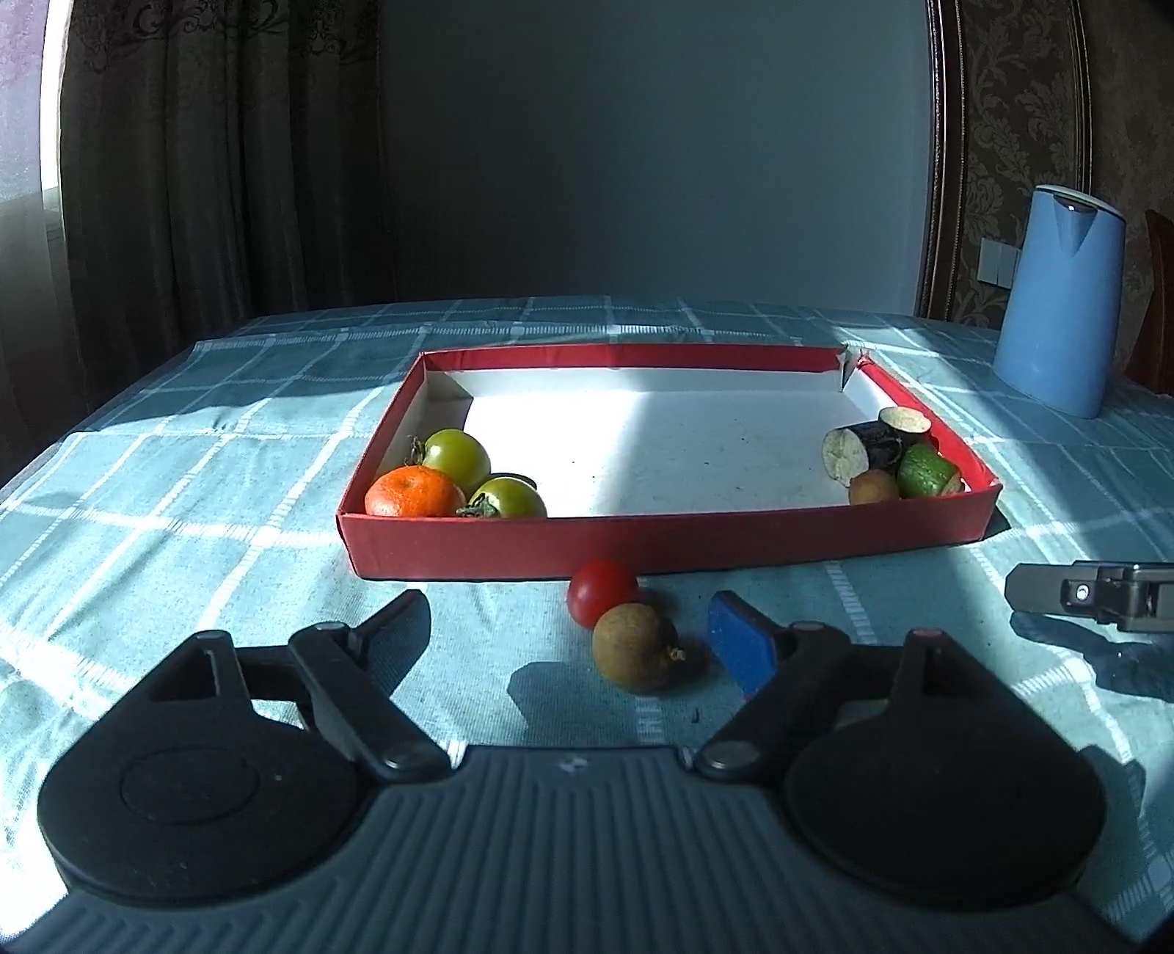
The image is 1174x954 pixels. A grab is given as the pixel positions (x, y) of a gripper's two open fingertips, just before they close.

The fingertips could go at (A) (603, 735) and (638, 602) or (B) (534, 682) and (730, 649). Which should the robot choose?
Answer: B

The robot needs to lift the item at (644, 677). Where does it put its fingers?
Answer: [[561, 657], [707, 658]]

